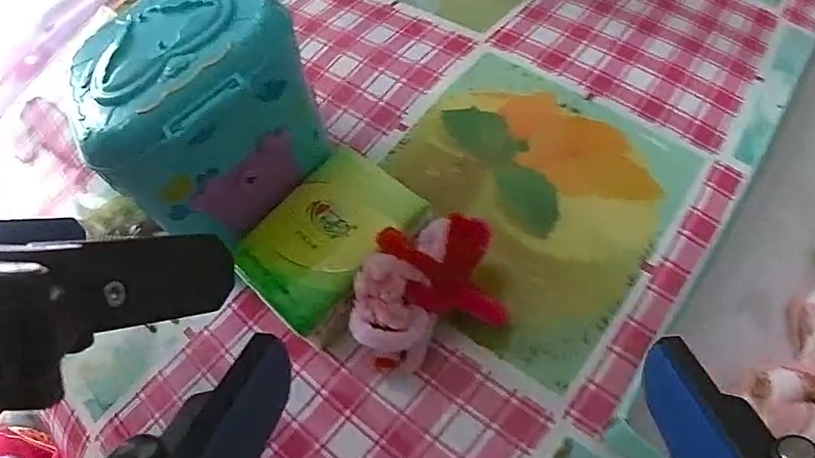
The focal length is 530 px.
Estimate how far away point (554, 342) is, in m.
0.172
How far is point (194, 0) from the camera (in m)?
0.152
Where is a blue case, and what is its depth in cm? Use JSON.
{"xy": [194, 113], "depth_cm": 13.7}
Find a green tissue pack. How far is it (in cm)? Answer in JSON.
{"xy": [328, 247], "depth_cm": 17.3}
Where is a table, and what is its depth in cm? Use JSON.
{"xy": [419, 450], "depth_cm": 15.5}
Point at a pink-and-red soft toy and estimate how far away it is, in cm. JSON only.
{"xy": [419, 290], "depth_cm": 16.1}
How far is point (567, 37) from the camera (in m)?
0.252
